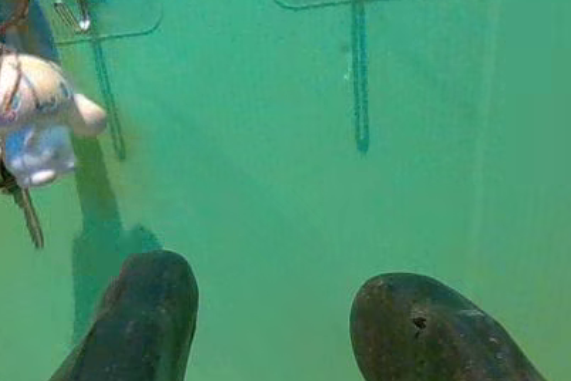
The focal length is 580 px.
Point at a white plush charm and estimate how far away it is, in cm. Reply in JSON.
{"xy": [20, 97], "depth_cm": 16.0}
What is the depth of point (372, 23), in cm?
16.3
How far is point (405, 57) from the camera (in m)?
0.165
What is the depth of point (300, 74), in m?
0.176
